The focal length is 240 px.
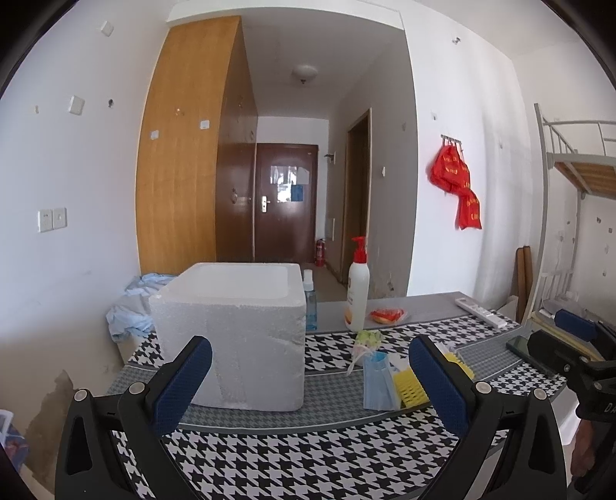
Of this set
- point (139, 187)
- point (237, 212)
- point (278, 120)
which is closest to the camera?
point (139, 187)

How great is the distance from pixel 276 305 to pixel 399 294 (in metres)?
1.582

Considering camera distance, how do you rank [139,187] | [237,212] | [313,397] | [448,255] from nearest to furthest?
[313,397] → [139,187] → [448,255] → [237,212]

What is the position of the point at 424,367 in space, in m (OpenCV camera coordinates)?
(0.050, 0.044, 0.088)

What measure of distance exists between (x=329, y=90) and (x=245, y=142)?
1.301 m

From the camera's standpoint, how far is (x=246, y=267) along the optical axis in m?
0.377

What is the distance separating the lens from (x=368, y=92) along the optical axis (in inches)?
74.96

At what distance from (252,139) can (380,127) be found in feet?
6.439

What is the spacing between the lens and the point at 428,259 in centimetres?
149.7

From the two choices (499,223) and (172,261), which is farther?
(499,223)

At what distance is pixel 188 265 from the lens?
1.384 meters

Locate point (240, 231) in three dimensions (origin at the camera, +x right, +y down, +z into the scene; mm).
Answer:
(-742, -390, 2461)

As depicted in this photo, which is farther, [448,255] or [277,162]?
[277,162]

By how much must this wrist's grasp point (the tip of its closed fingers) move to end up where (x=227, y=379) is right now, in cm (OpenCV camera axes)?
(-9.7, 9.8, 11.6)

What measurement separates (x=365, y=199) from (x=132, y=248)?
2.159 m

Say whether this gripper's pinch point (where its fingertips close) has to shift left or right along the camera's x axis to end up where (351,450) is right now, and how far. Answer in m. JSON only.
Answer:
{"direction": "right", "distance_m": 0.049}

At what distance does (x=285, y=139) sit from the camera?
3.507m

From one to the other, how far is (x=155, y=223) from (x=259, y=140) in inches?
111.17

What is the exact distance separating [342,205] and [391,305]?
2.546 metres

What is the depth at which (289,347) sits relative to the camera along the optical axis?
0.794ft

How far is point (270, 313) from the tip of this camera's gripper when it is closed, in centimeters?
10.7

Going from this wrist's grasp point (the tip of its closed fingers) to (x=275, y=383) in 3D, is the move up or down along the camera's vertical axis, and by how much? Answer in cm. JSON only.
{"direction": "down", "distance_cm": 10.2}

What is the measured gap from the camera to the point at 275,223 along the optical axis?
12.602 ft

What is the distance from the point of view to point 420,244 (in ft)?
4.792

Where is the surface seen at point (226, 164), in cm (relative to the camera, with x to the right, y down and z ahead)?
(-60.2, -74.8, 153.5)

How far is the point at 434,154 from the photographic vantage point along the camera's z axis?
1.310m

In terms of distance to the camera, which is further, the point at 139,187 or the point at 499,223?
the point at 499,223
